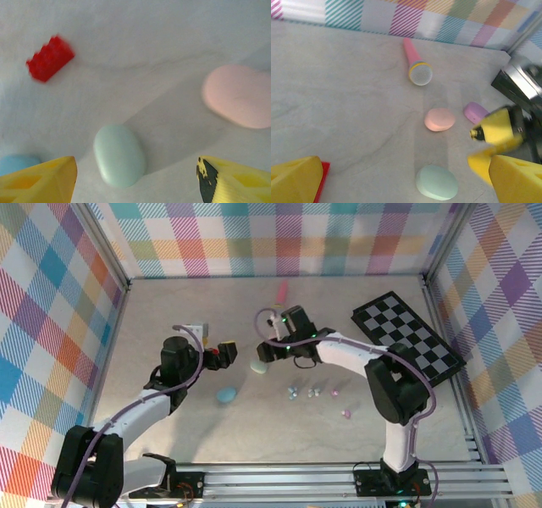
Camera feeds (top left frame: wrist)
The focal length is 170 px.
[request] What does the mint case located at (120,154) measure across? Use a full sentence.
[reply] In reality, the mint case located at (120,154) is 4.5 cm wide.
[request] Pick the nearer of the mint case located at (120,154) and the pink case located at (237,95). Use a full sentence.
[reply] From the camera's viewpoint, the closer of the mint case located at (120,154) and the pink case located at (237,95) is the pink case.
